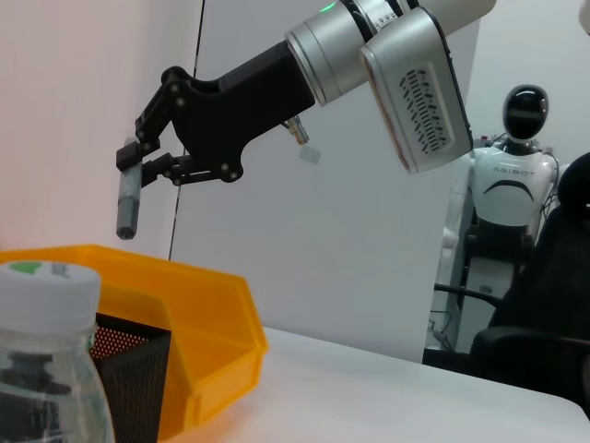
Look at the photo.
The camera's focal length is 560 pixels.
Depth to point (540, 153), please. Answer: The camera is 216.7 centimeters from point (540, 153).
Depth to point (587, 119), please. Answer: The camera is 235.9 centimeters from point (587, 119).
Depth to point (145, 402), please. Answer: The camera is 34.2 centimeters from point (145, 402).
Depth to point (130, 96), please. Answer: The camera is 71.5 centimeters from point (130, 96).
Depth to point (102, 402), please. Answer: The camera is 19.1 centimeters from point (102, 402).
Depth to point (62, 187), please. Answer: The camera is 63.3 centimeters from point (62, 187).
